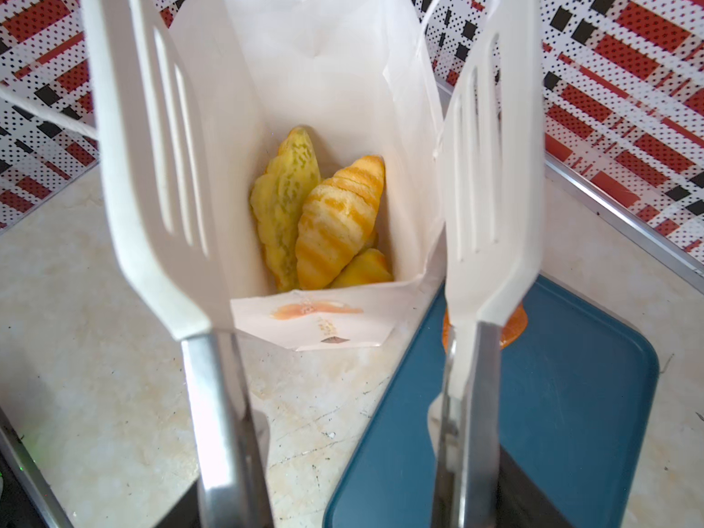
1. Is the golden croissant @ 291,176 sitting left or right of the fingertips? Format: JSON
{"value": "left"}
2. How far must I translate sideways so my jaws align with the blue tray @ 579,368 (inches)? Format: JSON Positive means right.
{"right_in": 10.8}
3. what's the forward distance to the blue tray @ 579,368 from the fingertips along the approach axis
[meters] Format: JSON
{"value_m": 0.215}
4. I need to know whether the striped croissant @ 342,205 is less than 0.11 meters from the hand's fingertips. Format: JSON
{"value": false}
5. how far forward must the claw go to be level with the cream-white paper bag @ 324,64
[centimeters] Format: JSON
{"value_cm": 23.9}
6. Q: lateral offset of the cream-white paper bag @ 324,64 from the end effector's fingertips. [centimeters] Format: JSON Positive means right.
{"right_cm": -2.3}
